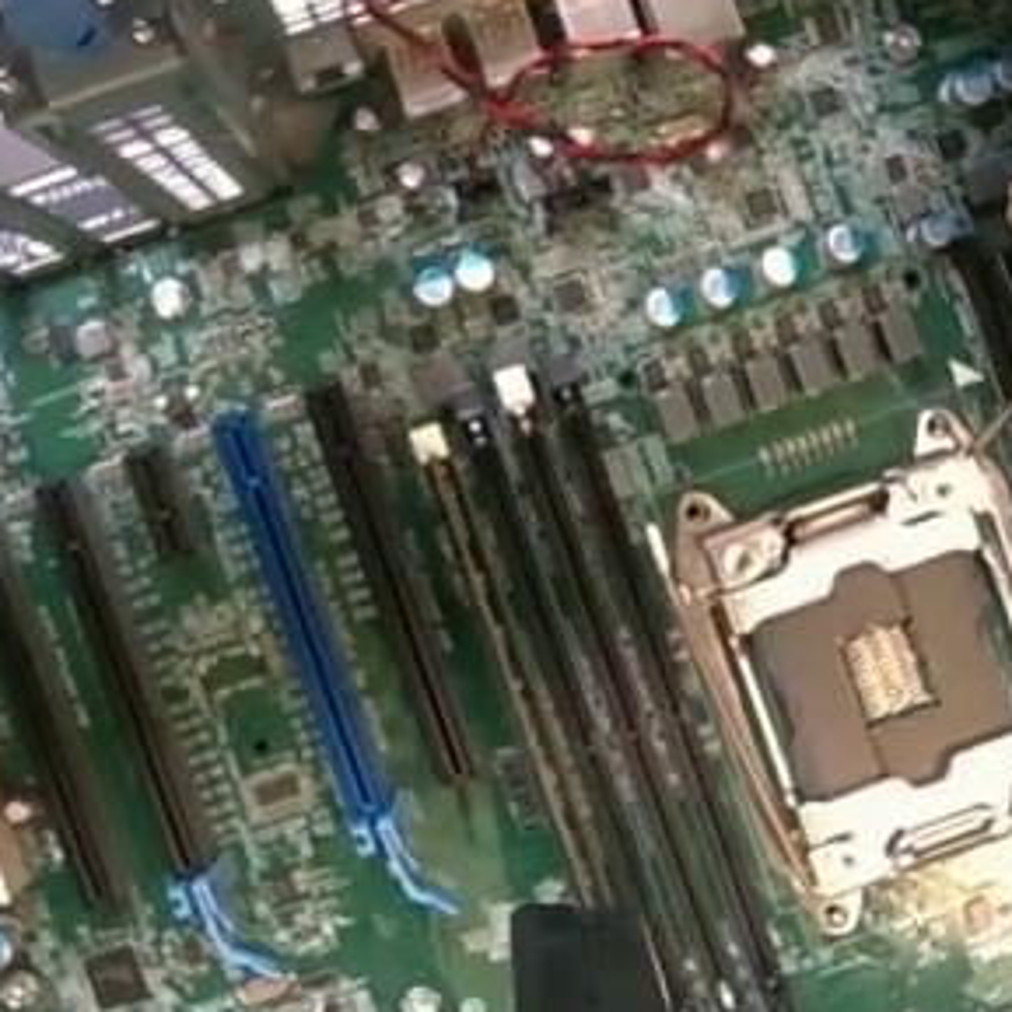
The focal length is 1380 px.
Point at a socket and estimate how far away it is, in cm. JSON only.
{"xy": [891, 674], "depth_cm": 30.0}
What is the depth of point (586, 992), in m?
0.12
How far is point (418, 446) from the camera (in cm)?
28.1
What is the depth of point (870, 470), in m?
0.30
